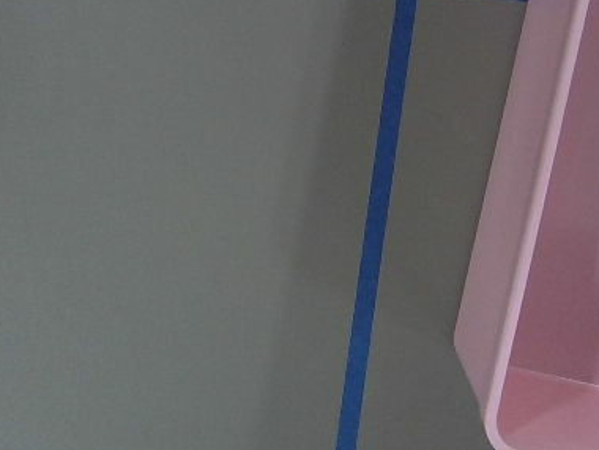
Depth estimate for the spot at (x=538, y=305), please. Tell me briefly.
The depth is 14.3 inches.
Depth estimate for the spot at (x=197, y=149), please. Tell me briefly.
The depth is 14.1 inches.
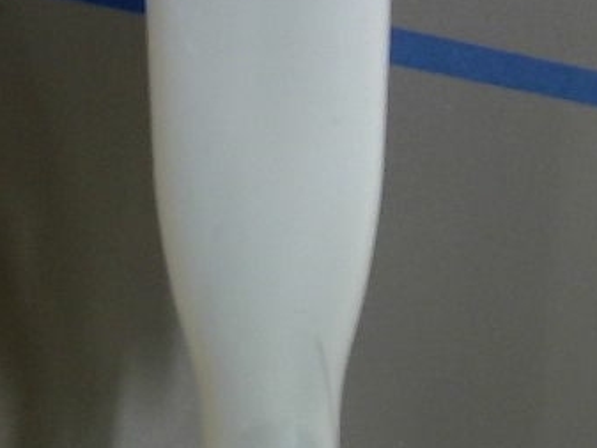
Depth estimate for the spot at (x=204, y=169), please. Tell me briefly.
The depth is 5.0 inches.
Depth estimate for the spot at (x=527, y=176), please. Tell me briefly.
The depth is 9.8 inches.
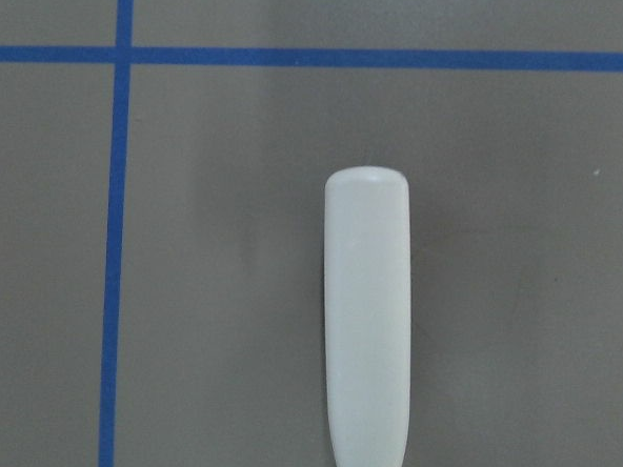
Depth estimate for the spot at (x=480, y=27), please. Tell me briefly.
The depth is 9.8 inches.
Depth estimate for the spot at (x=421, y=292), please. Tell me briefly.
The depth is 10.4 inches.
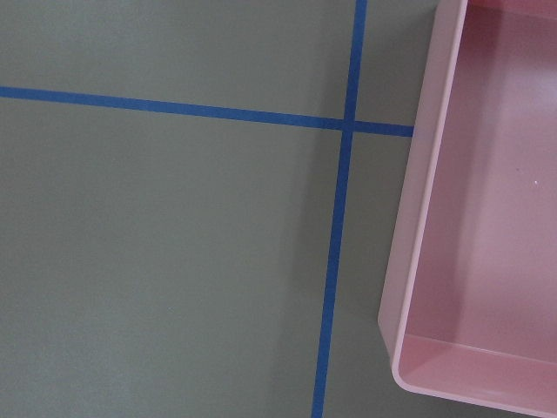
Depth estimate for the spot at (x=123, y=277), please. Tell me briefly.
The depth is 14.8 inches.
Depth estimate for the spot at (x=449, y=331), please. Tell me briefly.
The depth is 14.2 inches.
